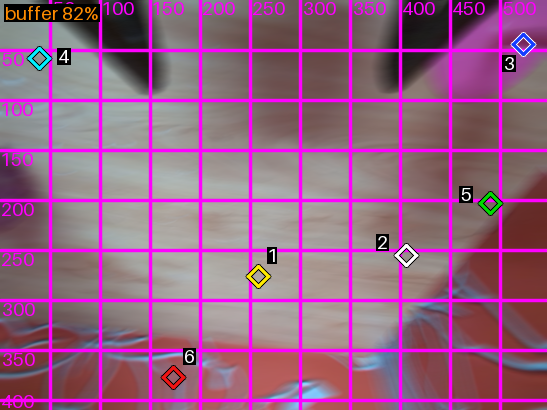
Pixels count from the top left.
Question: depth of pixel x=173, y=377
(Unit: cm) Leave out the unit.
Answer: 35.7

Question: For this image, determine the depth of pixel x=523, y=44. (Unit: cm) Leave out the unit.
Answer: 13.6

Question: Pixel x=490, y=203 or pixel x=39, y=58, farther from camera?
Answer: pixel x=490, y=203

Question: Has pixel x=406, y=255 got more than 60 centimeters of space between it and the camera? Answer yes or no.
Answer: No

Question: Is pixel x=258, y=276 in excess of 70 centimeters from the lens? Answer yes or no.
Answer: No

